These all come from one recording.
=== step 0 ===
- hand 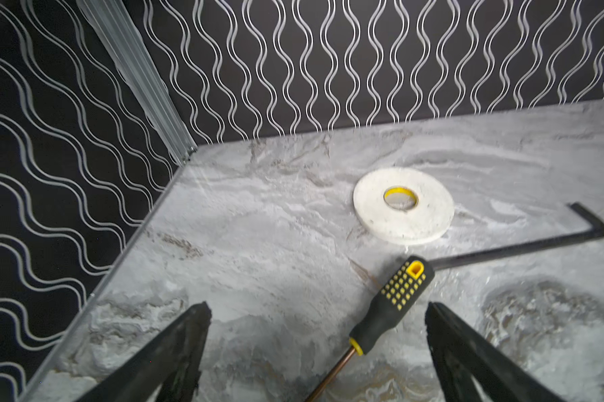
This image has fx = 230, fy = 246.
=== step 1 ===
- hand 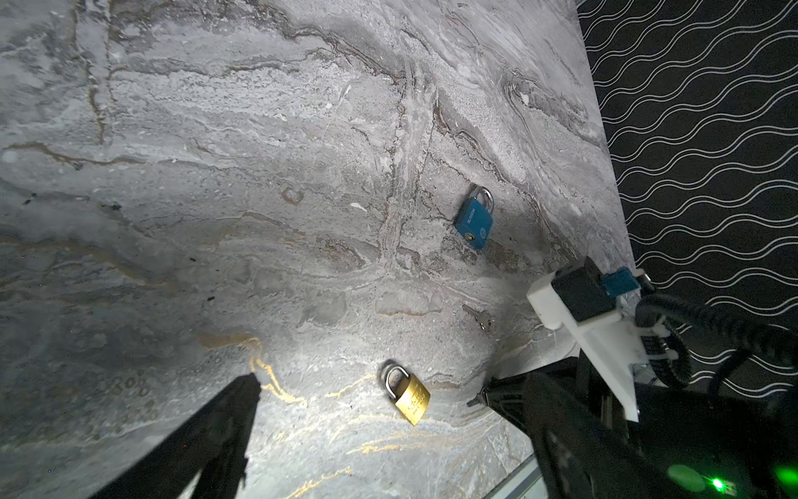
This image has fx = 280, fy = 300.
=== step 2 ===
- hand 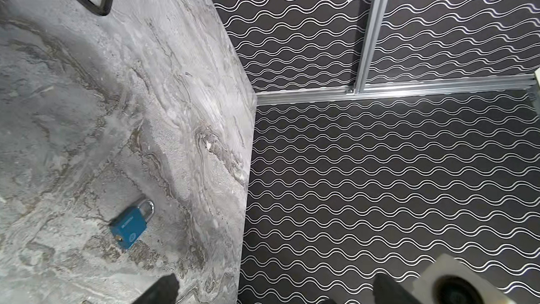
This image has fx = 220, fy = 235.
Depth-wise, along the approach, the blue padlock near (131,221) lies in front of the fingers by 15 cm.
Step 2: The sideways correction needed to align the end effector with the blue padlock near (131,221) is 18 cm left.
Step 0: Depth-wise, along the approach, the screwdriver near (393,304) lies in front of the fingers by 6 cm.
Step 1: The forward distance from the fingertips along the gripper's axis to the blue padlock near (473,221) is 19 cm.
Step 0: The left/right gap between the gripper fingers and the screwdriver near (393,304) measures 6 cm right.
